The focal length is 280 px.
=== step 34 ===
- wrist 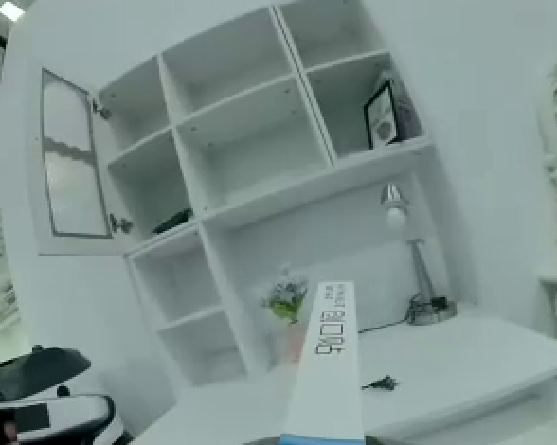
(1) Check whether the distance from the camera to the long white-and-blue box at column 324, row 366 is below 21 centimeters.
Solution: yes
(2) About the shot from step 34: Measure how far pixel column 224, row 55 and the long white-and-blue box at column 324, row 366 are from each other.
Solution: 121.0 centimeters
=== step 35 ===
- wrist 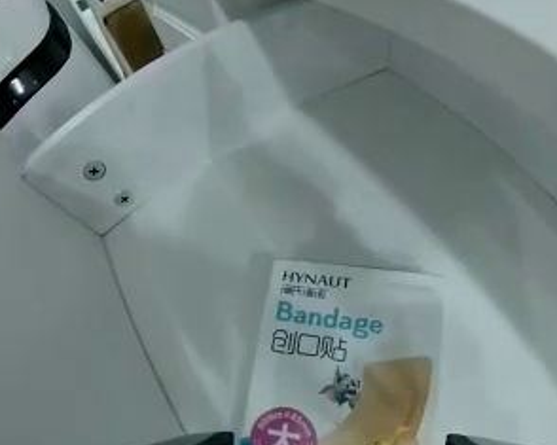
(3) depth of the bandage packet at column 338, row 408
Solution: 10.6 centimeters
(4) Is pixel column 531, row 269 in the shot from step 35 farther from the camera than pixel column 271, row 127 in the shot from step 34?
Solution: no
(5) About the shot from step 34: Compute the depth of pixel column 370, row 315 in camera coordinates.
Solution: 91.8 centimeters
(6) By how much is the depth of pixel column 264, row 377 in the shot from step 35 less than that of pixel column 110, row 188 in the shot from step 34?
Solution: 81.8 centimeters
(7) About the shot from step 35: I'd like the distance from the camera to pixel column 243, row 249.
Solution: 18.1 centimeters
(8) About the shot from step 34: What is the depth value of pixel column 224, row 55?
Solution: 107.2 centimeters
